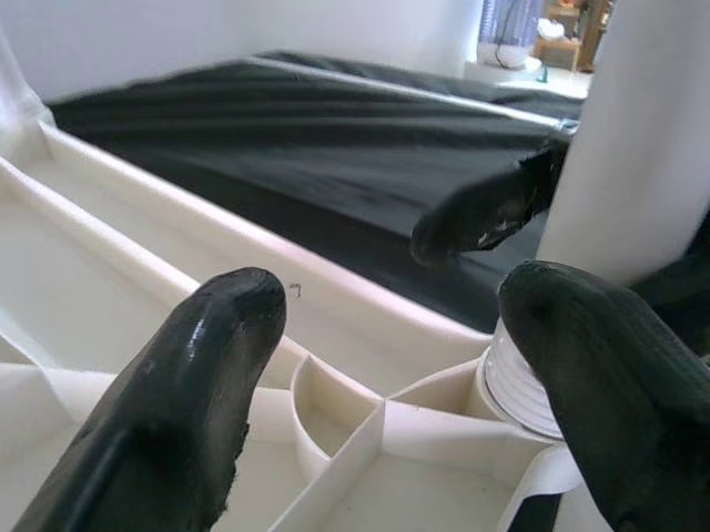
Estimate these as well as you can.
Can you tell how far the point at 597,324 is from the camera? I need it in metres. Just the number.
0.070
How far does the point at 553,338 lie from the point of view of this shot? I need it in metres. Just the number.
0.082
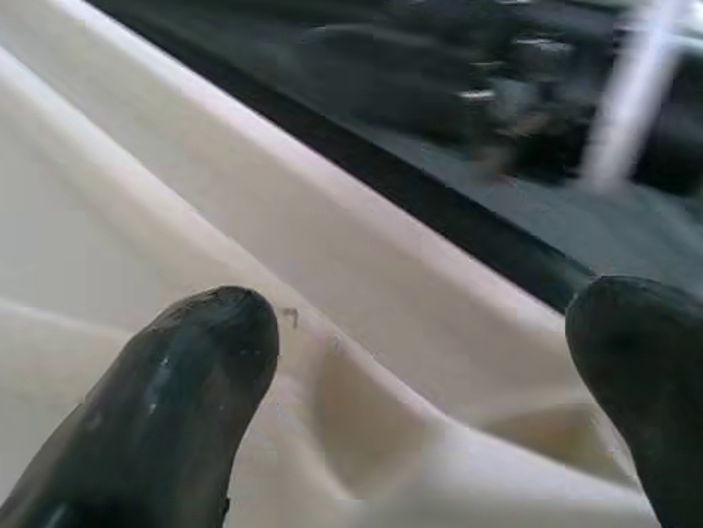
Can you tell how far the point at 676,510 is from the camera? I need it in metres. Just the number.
0.070
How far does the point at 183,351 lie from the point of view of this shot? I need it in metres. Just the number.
0.071
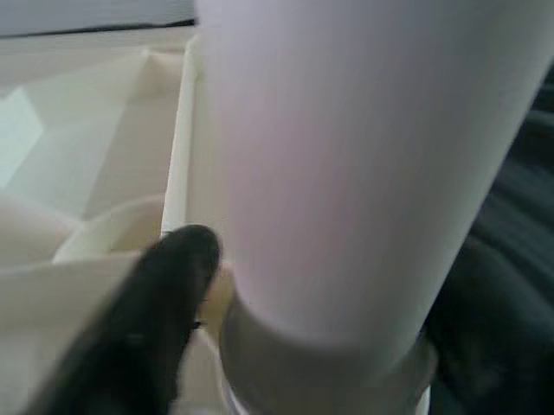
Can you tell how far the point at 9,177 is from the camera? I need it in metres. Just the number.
0.201
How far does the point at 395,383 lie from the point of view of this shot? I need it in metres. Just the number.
0.070
